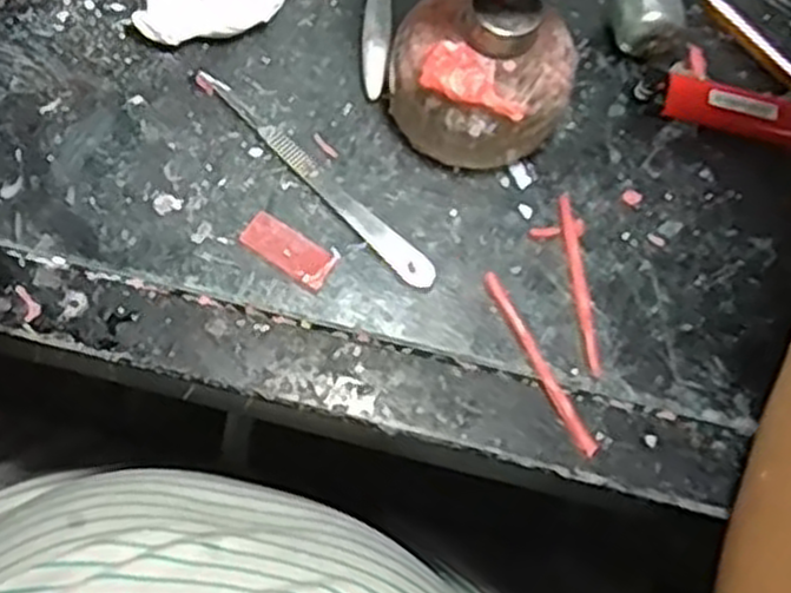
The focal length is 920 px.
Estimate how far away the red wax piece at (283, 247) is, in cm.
38.3
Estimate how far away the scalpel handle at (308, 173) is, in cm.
39.7
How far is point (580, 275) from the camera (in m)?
0.382
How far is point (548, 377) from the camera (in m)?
0.366
